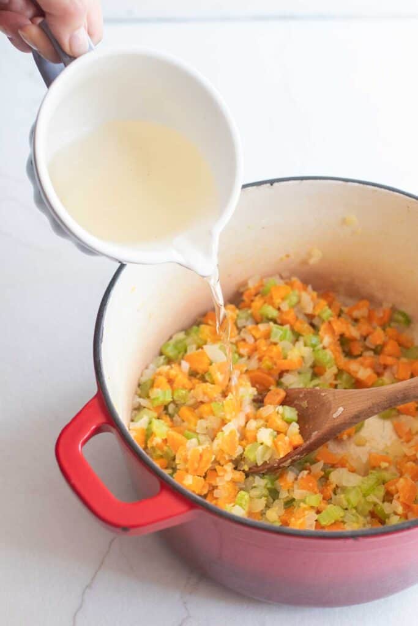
1. Grasp planning: width of the white measuring cup? (in meters) Round it. Return JSON.
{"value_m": 0.09}
